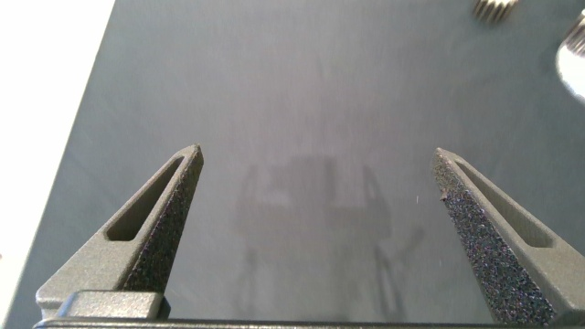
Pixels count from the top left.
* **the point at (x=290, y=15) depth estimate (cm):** 37.0
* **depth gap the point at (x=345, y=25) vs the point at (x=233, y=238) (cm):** 9.9
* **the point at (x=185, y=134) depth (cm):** 30.5
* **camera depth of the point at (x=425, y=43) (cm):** 33.4
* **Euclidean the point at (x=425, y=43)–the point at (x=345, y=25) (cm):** 9.4
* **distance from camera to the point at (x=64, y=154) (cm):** 30.3
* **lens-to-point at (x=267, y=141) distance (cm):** 29.6
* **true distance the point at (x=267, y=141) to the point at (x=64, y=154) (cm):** 21.1
